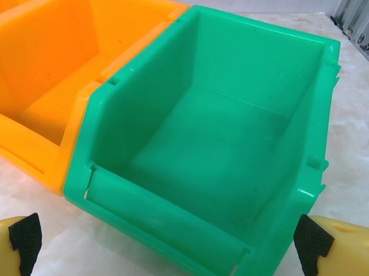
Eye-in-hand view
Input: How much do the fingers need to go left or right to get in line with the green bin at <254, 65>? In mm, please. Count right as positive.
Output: +77
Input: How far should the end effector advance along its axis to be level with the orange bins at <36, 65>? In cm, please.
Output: 17.8
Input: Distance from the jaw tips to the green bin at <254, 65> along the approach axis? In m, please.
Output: 0.164
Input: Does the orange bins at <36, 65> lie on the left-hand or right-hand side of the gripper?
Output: left
